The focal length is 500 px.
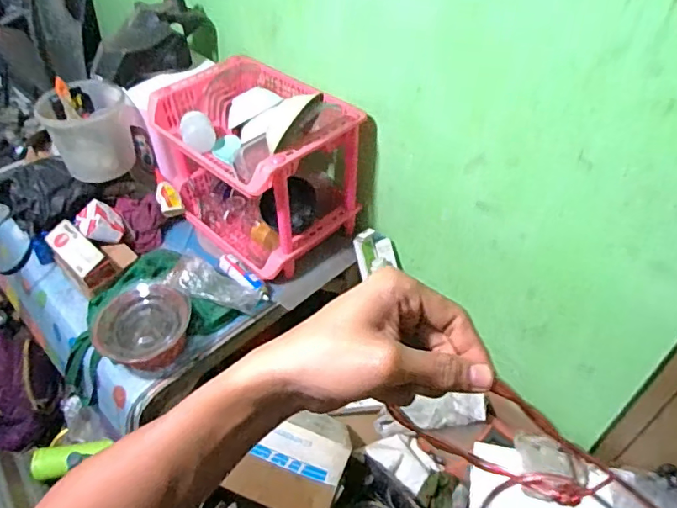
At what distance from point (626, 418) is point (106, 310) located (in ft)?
3.67

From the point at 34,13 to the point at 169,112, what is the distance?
2.953 ft

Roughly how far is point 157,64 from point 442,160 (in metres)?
0.73

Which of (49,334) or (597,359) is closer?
(597,359)

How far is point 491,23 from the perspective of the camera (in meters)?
0.84

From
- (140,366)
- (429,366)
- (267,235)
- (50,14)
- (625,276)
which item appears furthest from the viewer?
(50,14)

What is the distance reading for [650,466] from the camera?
3.562 feet

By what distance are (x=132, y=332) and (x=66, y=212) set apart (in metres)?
0.40

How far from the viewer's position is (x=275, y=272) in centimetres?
116.4

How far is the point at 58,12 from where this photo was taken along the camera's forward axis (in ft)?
5.35

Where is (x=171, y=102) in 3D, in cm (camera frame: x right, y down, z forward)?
(-40.1, -36.3, 117.2)

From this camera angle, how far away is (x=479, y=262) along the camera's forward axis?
1104 mm

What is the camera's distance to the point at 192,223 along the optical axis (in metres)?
1.34

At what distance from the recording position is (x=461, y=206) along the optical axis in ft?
3.51

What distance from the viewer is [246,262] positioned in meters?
1.20

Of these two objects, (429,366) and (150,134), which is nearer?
(429,366)

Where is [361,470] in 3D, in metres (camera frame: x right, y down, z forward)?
(0.053, 0.525, 1.221)

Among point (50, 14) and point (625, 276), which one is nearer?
point (625, 276)

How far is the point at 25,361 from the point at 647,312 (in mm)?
1527

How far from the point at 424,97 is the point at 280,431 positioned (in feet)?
2.55

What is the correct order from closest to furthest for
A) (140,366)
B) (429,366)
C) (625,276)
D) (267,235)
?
(429,366) < (625,276) < (140,366) < (267,235)

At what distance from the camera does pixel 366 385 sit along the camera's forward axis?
0.26 meters

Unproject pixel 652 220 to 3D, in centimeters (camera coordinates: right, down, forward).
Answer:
(49.0, -5.2, 82.3)
